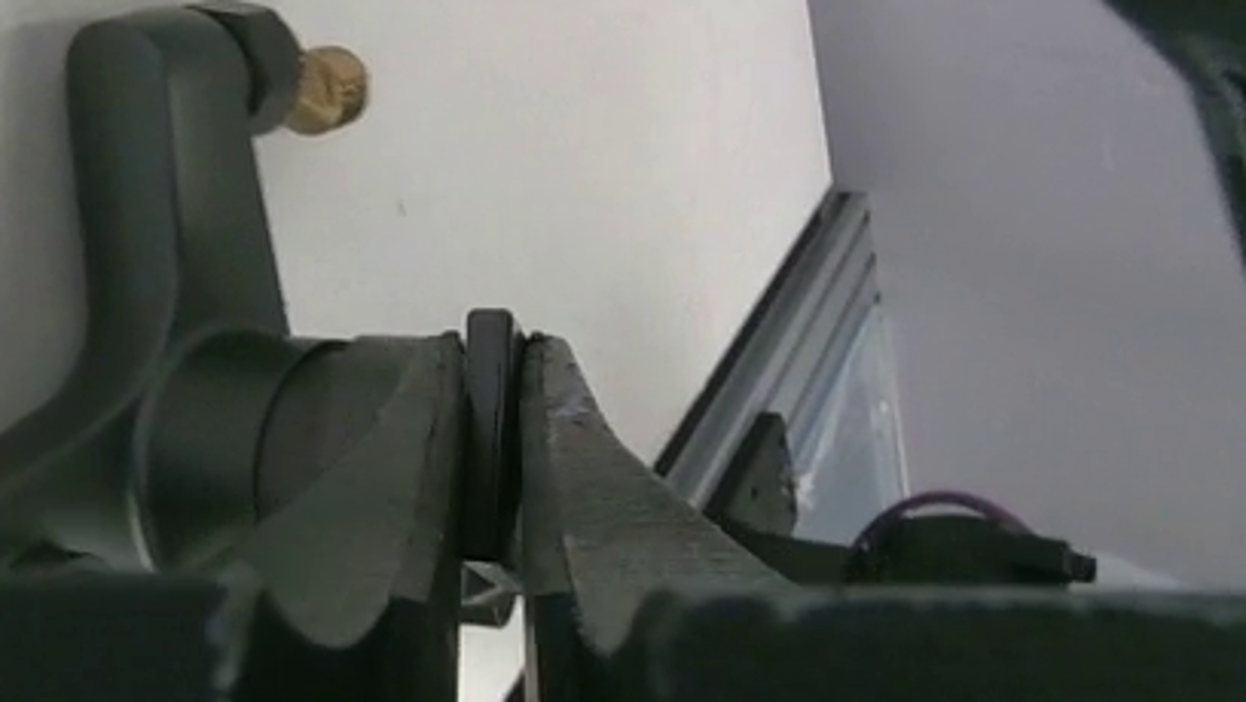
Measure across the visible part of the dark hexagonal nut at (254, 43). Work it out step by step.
Physical span: about 2.6 cm
Endpoints: (234, 1), (288, 114)
Span in pixels = sqrt((288 - 234)^2 + (114 - 1)^2) = 125 px
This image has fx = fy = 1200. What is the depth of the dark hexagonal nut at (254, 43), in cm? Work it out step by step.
Depth = focal length * physical span / span in pixels = 1200 * 2.6 / 125 = 25.0 cm
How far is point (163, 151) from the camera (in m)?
0.224
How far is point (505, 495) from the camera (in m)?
0.124
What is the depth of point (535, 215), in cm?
40.0
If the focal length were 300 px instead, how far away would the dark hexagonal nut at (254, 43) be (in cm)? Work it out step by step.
Depth = focal length * physical span / span in pixels = 300 * 2.6 / 125 = 6.2 cm
